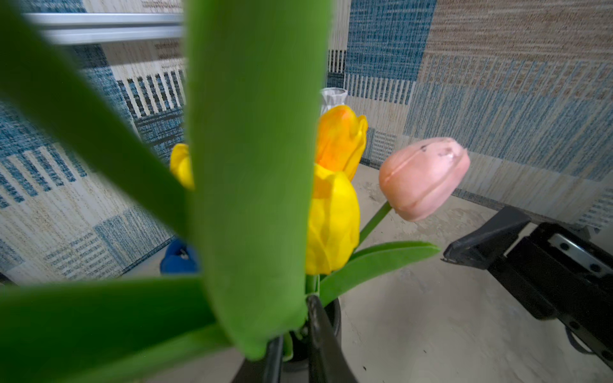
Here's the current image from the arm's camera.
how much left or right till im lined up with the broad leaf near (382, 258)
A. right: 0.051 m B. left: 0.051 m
A.
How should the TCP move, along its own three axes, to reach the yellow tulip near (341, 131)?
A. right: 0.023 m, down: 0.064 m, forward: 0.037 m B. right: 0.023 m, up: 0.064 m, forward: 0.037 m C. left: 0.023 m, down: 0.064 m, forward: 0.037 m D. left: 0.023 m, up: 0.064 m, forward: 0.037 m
B.
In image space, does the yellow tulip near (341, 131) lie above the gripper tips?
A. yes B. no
A.
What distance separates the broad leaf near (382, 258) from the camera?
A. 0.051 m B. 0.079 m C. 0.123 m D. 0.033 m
C.
